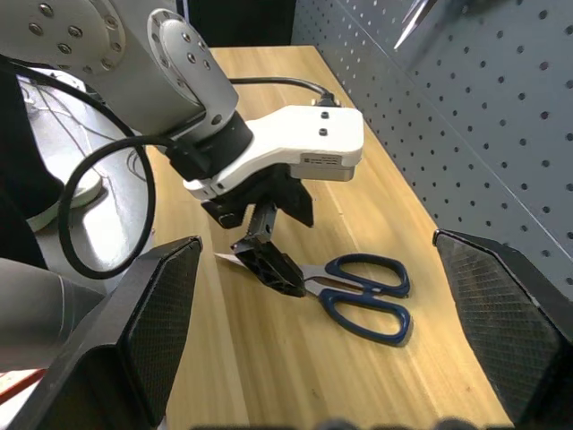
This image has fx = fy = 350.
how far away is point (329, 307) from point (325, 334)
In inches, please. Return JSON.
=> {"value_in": 0.9}
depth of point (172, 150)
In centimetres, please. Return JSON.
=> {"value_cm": 19.9}
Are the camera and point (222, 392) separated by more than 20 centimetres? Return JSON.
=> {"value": true}
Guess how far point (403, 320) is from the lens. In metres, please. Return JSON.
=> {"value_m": 0.293}
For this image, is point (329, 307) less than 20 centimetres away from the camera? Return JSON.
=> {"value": false}
